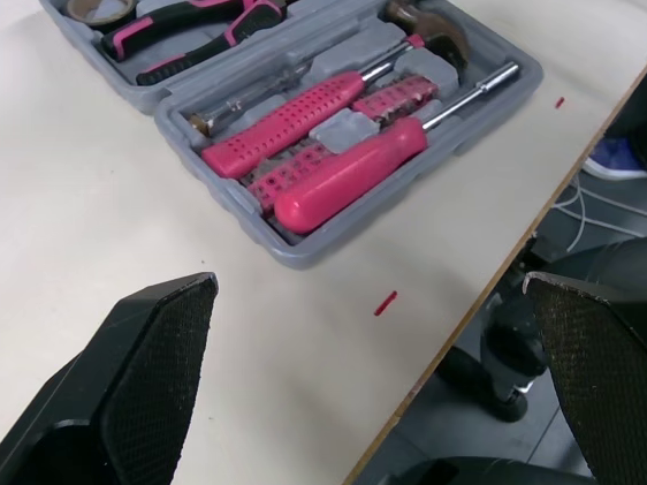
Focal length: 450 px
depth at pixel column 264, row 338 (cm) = 20.2
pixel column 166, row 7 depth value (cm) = 28.2
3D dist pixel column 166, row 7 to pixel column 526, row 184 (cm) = 24.2
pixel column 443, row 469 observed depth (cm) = 39.2
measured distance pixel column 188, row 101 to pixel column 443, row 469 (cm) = 35.9
